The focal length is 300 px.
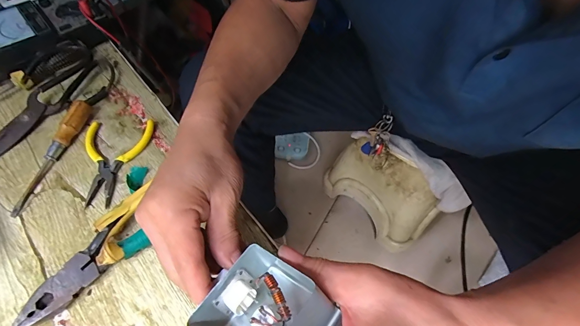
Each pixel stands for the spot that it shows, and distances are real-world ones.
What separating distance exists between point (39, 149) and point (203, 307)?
323 mm

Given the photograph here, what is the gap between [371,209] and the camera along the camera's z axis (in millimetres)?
747

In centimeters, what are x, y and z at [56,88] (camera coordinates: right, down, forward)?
(-32.5, -10.4, 42.4)

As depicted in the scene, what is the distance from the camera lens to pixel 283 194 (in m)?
0.878

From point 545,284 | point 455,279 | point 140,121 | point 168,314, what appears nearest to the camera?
point 545,284

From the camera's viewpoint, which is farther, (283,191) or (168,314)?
(283,191)

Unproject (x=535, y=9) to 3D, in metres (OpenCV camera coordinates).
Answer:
(0.169, -0.106, 0.210)

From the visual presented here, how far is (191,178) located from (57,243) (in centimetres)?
19.9

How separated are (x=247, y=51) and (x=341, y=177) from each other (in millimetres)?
522

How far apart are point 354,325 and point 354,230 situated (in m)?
0.658

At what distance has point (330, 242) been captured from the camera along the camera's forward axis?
2.612 ft

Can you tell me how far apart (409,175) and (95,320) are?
560mm

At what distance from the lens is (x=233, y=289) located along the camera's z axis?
223mm

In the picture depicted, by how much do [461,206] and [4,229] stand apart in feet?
2.330

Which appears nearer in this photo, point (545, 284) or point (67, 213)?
point (545, 284)

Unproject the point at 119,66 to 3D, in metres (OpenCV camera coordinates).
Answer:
(-0.259, -0.146, 0.463)

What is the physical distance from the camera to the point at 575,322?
0.612 ft

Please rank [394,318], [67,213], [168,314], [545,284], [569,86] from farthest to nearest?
[67,213] > [168,314] > [569,86] > [545,284] > [394,318]

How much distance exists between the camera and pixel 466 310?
18.7 cm

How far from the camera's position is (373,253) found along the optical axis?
30.38 inches

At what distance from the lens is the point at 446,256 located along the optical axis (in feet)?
2.594

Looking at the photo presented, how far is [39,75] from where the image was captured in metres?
0.431

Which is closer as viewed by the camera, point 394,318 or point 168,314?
point 394,318
